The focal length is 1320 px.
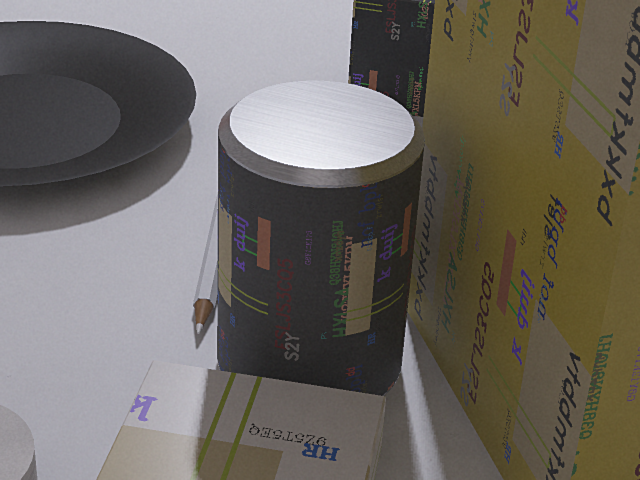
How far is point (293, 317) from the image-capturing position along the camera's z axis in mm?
474

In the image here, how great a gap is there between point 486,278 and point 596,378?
0.08 meters

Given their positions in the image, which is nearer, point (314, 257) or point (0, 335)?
point (314, 257)

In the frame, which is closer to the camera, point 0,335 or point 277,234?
point 277,234

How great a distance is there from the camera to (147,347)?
53.6 centimetres

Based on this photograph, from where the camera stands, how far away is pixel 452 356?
51.6 cm

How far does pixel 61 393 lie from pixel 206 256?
100mm

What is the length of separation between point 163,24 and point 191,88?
0.12m

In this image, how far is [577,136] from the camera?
1.282 feet

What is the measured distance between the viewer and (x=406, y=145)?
460 mm

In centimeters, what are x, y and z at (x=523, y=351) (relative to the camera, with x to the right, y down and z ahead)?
(6.9, 3.8, 44.8)

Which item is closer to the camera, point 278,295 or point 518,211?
point 518,211

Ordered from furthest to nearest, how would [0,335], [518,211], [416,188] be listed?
[0,335] > [416,188] > [518,211]

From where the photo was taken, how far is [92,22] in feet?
2.61

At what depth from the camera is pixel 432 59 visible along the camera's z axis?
49.9 centimetres

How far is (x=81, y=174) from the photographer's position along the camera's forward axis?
612 mm

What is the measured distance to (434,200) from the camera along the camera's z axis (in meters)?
0.52

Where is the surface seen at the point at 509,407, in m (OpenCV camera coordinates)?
(0.067, 0.059, 0.466)

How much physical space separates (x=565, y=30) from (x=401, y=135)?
9.1 cm

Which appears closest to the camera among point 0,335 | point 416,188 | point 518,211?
point 518,211

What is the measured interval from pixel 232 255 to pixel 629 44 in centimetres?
17.7

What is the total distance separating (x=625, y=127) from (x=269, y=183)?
132mm

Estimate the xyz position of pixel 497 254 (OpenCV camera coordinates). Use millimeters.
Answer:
(62, 5, 460)
